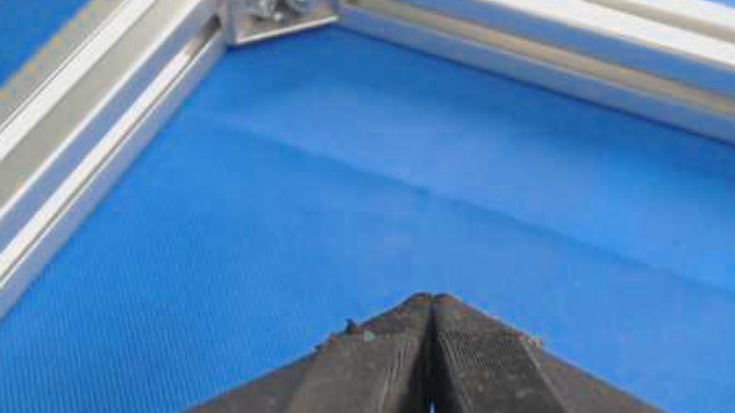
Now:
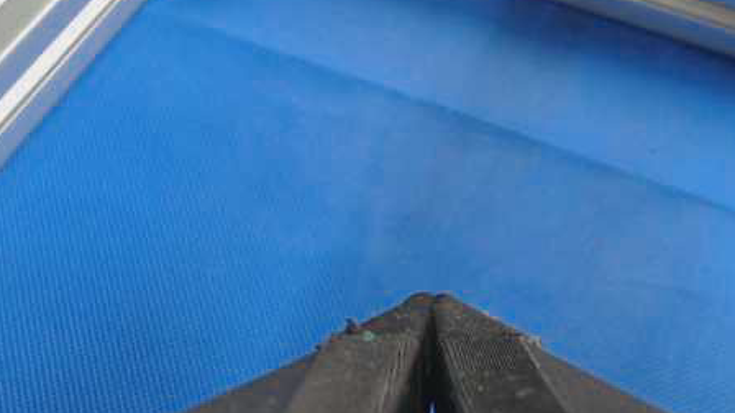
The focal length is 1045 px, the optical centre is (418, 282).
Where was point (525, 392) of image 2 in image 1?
on the gripper
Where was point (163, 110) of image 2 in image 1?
[200, 210]
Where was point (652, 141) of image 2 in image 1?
[676, 234]
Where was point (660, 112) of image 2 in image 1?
[683, 205]
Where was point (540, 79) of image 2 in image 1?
[565, 174]
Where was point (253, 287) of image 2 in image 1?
hidden
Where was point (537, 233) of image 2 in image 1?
[564, 326]
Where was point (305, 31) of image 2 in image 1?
[337, 132]
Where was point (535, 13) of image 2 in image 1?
[559, 111]
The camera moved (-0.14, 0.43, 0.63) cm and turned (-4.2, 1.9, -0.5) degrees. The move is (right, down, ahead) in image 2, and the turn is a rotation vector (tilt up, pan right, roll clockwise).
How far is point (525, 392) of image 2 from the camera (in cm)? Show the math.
Match in image 1: it moves with the camera, so can't triangulate
Depth ≈ 9.5 cm
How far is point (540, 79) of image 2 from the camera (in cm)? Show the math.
Match in image 1: (565, 174)
Lens distortion: small
With the camera's turn undone = (565, 174) rotated by (4.2, -1.9, 0.5) degrees = (532, 98)
Disparity in y = 98 − 79 = 19 px
Pixels from centre = 98 − 282 = -184 px
Depth = (focal length × move down − pixels from centre × move ahead) / disparity = (1045 × 0.43 − (-184) × 0.63) / 19 = (449.35 − (-115.92)) / 19 = 565.27 / 19 = 29.8 cm
